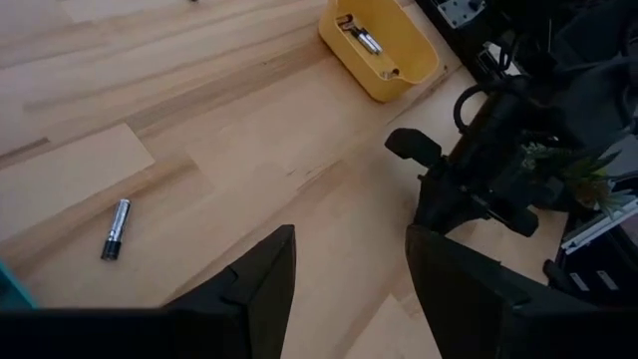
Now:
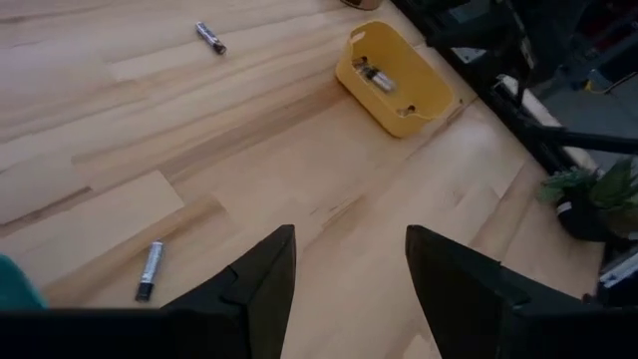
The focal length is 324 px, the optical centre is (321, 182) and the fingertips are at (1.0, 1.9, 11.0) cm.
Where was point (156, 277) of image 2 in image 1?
[123, 234]
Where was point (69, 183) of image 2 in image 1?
[22, 134]
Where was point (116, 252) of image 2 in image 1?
[78, 209]
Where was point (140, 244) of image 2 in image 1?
[105, 201]
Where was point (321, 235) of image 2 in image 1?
[296, 199]
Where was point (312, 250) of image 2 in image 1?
[287, 212]
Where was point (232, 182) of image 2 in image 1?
[207, 140]
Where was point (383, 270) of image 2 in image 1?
[359, 234]
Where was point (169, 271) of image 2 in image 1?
[139, 229]
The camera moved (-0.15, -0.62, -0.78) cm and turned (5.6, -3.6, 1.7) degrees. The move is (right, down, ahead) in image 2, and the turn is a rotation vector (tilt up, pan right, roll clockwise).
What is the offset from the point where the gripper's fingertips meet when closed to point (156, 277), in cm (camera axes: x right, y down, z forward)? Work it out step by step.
In image 1: (123, 234)
Lens distortion: small
Without the rotation = (123, 234) rotated by (-5.6, 3.6, -1.7) degrees = (148, 270)
Parallax in x = 148 - 156 = -8 px, too small to triangulate
Estimated depth ≈ 24.6 cm
Right of the camera = (x - centre x) * depth / focal length = (156 - 321) * 24.6 / 324 = -12.5 cm
Down from the camera = (y - centre y) * depth / focal length = (277 - 182) * 24.6 / 324 = 7.2 cm
From the fingertips = (right, down, depth) - fingertips = (-12.5, 7.2, 24.6) - (1.0, 1.9, 11.0) = (-13.5, 5.3, 13.6) cm
Would closing now pinch that exact spot? no
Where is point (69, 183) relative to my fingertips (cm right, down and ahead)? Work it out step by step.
In image 1: (22, 134)
Lens distortion: small
Without the rotation = (22, 134) rotated by (-5.6, 3.6, -1.7) degrees = (59, 176)
Parallax in x = 59 - 69 = -10 px
Pixels from centre = 59 - 321 = -262 px
Depth = (focal length * move right - pixels from centre * move ahead) / parallax = (324 * (-0.15) - (-262) * (-0.78)) / (-10) = (-48.6 - 204.36) / (-10) = -252.96 / (-10) = 25.3 cm
Right of the camera ≈ -19.9 cm
Down from the camera ≈ 0.1 cm
From the fingertips = (right, down, depth) - fingertips = (-19.9, 0.1, 25.3) - (1.0, 1.9, 11.0) = (-20.9, -1.8, 14.3) cm
Would closing now pinch that exact spot? no
